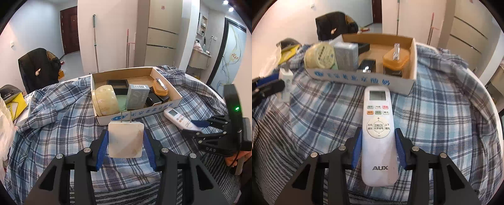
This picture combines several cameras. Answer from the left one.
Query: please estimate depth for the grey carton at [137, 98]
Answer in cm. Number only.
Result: 23.0
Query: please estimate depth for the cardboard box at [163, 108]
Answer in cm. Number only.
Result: 24.8
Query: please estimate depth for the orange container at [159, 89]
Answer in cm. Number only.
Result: 26.9
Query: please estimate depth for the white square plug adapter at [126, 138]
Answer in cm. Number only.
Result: 11.8
